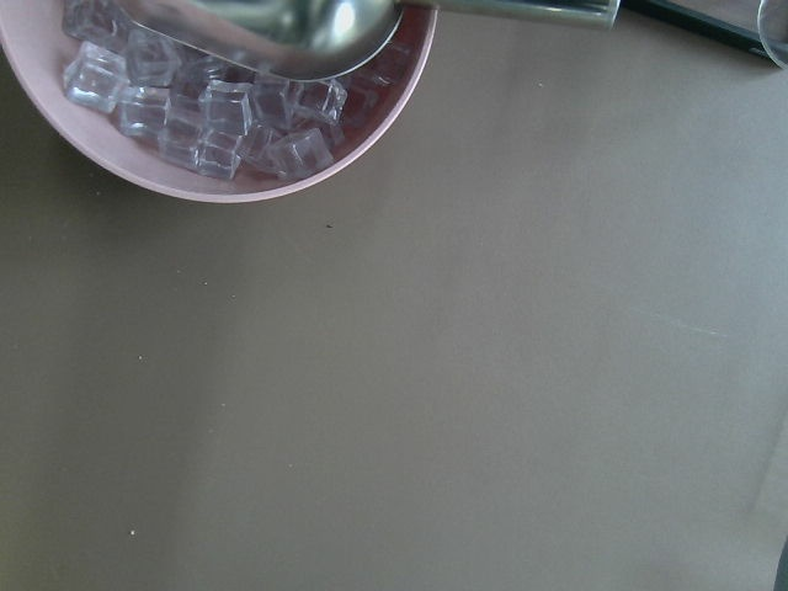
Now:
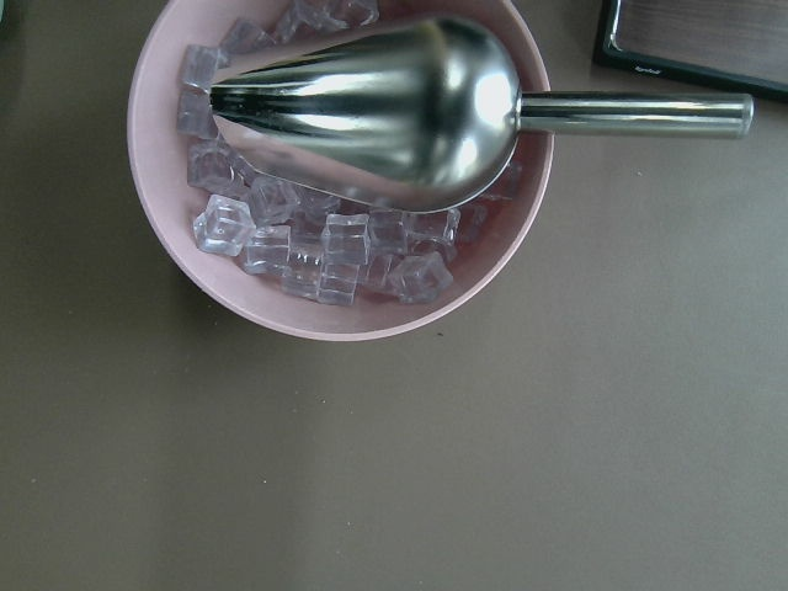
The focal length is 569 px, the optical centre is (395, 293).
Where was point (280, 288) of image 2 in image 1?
[157, 155]
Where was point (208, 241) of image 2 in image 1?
[76, 91]
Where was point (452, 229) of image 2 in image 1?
[336, 108]
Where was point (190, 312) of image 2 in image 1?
[70, 179]
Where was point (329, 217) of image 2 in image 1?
[212, 83]
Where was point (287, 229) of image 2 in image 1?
[167, 91]
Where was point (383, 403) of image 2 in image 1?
[267, 290]
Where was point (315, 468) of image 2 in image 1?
[194, 349]
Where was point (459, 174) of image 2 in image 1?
[337, 39]
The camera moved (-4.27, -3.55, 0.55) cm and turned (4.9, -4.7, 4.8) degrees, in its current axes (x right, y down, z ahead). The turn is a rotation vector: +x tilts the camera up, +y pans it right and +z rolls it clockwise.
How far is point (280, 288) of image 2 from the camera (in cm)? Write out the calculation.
In image 1: (157, 155)
Lens distortion: small
With the camera's turn undone = (157, 155) rotated by (-4.9, 4.7, -4.8) degrees = (205, 226)
Parallax in x = 205 - 280 = -75 px
Pixels from centre = 205 - 395 = -190 px
Depth = (focal length * move right - pixels from centre * move ahead) / parallax = (569 * (-4.27) - (-190) * 0.55) / (-75) = (-2429.63 - (-104.5)) / (-75) = -2325.13 / (-75) = 31.0 cm
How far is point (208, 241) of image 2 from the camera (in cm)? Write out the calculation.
In image 1: (76, 91)
Lens distortion: small
With the camera's turn undone = (76, 91) rotated by (-4.9, 4.7, -4.8) degrees = (129, 175)
Parallax in x = 129 - 208 = -79 px
Pixels from centre = 129 - 395 = -266 px
Depth = (focal length * move right - pixels from centre * move ahead) / parallax = (569 * (-4.27) - (-266) * 0.55) / (-79) = (-2429.63 - (-146.3)) / (-79) = -2283.33 / (-79) = 28.9 cm
